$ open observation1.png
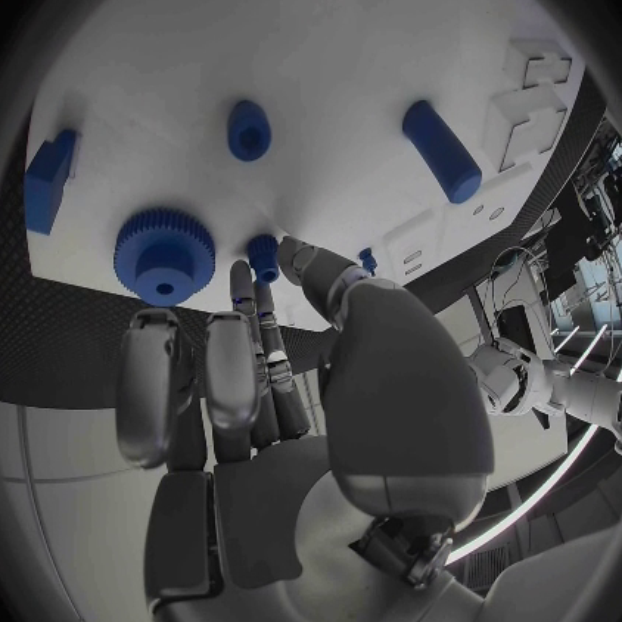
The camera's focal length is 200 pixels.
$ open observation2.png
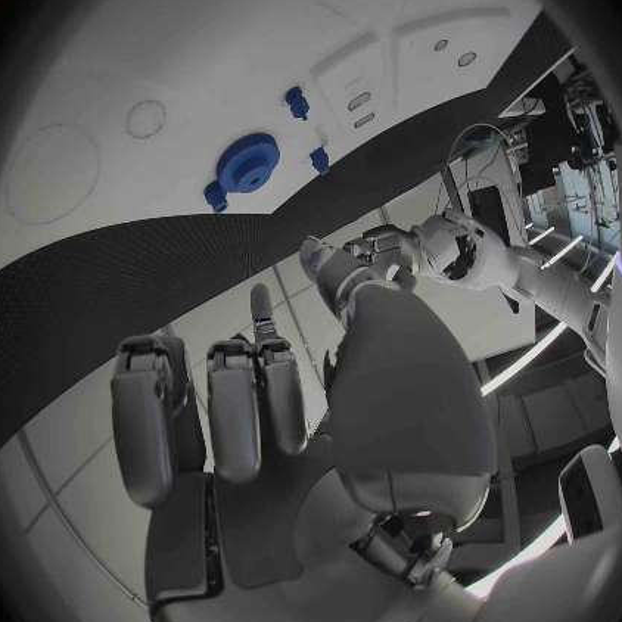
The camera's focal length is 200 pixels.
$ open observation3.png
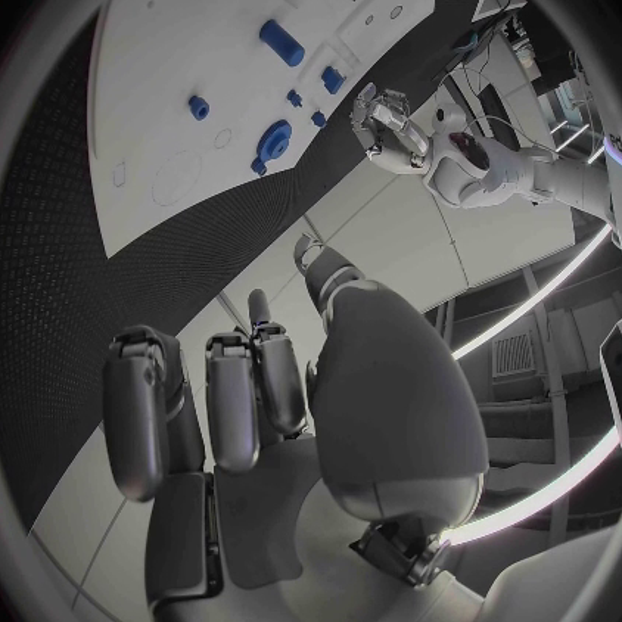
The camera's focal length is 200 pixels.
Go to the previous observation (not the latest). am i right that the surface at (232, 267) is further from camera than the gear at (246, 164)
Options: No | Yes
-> Yes
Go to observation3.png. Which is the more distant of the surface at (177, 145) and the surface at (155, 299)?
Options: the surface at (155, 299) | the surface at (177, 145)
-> the surface at (155, 299)
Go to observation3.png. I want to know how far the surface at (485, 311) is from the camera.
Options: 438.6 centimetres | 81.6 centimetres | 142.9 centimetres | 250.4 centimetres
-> 250.4 centimetres
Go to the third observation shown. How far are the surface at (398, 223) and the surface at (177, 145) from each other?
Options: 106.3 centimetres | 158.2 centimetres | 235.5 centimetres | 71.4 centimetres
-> 158.2 centimetres
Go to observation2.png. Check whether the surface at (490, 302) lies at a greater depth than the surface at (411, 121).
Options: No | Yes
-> Yes
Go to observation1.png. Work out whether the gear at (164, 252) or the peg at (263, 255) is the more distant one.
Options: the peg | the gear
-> the peg
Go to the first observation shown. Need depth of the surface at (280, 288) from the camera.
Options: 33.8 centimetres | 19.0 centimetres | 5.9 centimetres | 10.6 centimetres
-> 19.0 centimetres
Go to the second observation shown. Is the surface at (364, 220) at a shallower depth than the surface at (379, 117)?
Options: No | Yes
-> No
